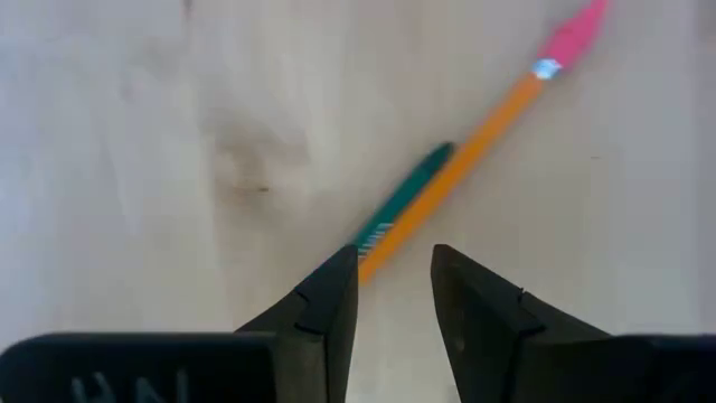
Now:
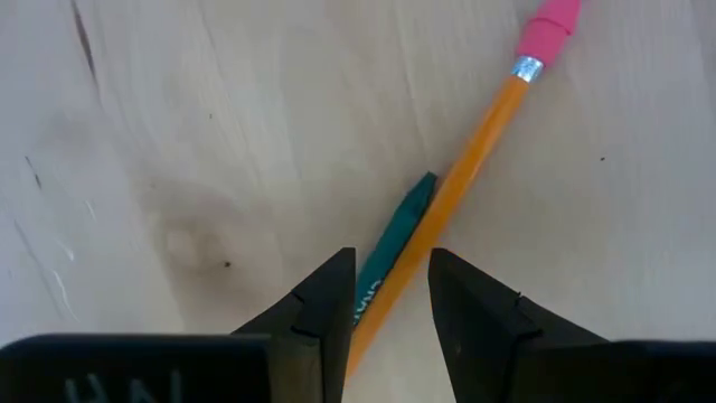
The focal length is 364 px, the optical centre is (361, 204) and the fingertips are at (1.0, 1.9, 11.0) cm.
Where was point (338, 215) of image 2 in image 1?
[364, 161]
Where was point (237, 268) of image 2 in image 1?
[273, 194]
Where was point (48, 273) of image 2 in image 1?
[111, 176]
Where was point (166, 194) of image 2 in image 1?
[223, 119]
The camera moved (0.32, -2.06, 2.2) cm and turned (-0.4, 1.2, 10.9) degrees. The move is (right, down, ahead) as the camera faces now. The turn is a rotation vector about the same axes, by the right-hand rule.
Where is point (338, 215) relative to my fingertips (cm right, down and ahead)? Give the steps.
Same point in image 1: (364, 161)
Lens distortion: small
Without the rotation = (364, 161) rotated by (0.4, -1.2, -10.9) degrees = (348, 159)
Disparity in y = 159 - 215 = -56 px
Pixels from centre = 159 - 204 = -45 px
Depth = (focal length · move down - pixels from centre · move ahead) / disparity = (364 · (-2.06) - (-45) · 2.2) / (-56) = (-749.84 - (-99)) / (-56) = -650.84 / (-56) = 11.6 cm
Right of the camera = (x - centre x) · depth / focal length = (338 - 361) · 11.6 / 364 = -0.7 cm
Down from the camera = (y - centre y) · depth / focal length = (215 - 204) · 11.6 / 364 = 0.4 cm
From the fingertips = (right, down, depth) - fingertips = (-0.7, 0.4, 11.6) - (1.0, 1.9, 11.0) = (-1.7, -1.5, 0.6) cm
Between the fingers? maybe
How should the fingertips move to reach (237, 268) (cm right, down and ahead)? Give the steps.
Same point in image 1: (273, 194)
Lens distortion: small
Without the rotation = (273, 194) rotated by (0.4, -1.2, -10.9) degrees = (264, 209)
Disparity in y = 209 - 268 = -59 px
Pixels from centre = 209 - 204 = 5 px
Depth = (focal length · move down - pixels from centre · move ahead) / disparity = (364 · (-2.06) - 5 · 2.2) / (-59) = (-749.84 - 11) / (-59) = -760.84 / (-59) = 12.9 cm
Right of the camera = (x - centre x) · depth / focal length = (237 - 361) · 12.9 / 364 = -4.4 cm
Down from the camera = (y - centre y) · depth / focal length = (268 - 204) · 12.9 / 364 = 2.3 cm
From the fingertips = (right, down, depth) - fingertips = (-4.4, 2.3, 12.9) - (1.0, 1.9, 11.0) = (-5.4, 0.4, 1.9) cm
Between the fingers? no
